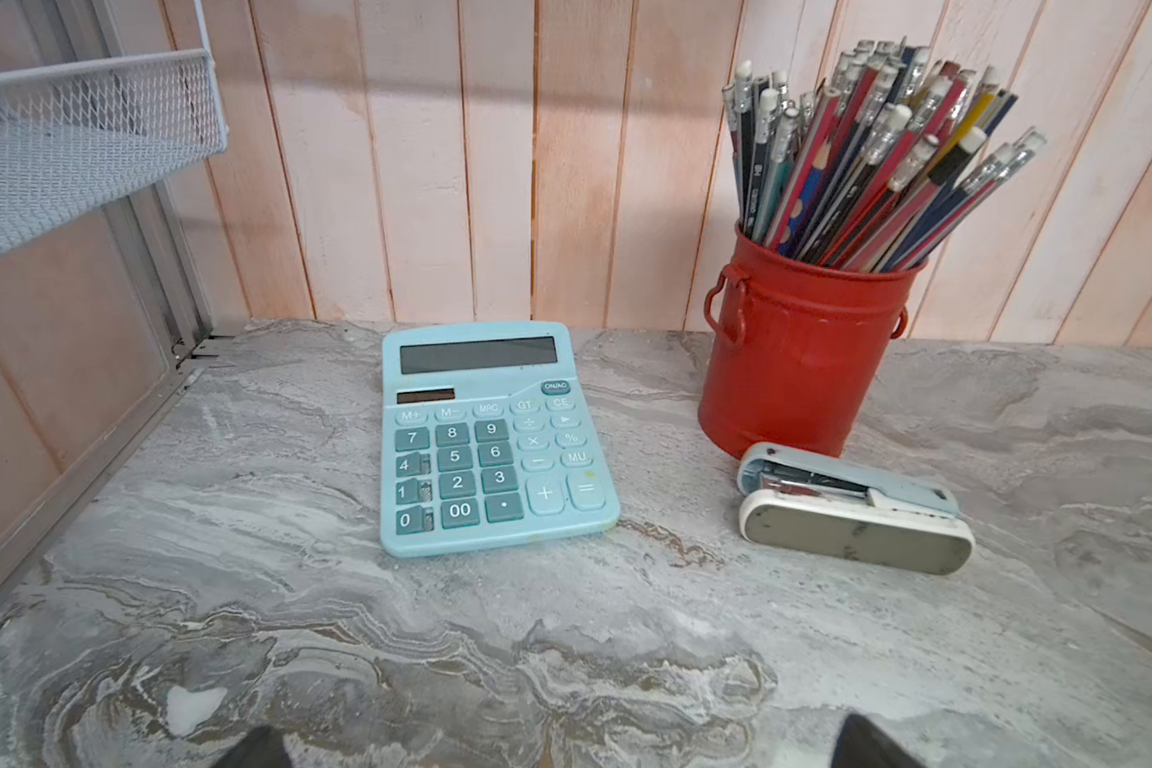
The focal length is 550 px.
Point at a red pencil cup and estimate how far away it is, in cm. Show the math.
Position in the image: (805, 329)
Edges: (714, 339), (875, 372)
Apparent span = √((875 − 714)² + (372 − 339)²) = 164 px
Real span ≈ 8.4 cm
Depth = focal length × real span / apparent span = 550 × 8.4 / 164 = 28.2 cm
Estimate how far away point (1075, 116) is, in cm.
39.4
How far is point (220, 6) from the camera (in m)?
0.340
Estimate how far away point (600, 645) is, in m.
0.231
